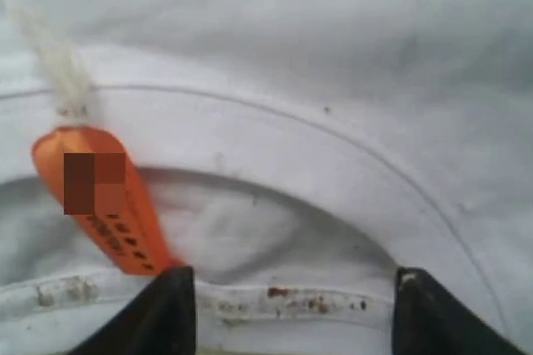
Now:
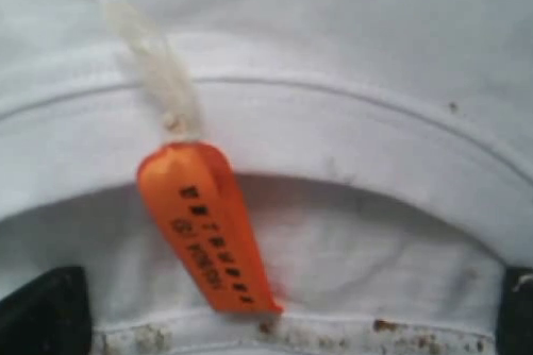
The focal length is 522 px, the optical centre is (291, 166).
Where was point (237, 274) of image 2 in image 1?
moved
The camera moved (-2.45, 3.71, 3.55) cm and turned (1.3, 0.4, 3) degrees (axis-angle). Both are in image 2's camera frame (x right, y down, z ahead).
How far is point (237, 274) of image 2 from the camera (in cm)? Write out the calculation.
In image 1: it moved, so can't triangulate
Depth ~ 10.1 cm
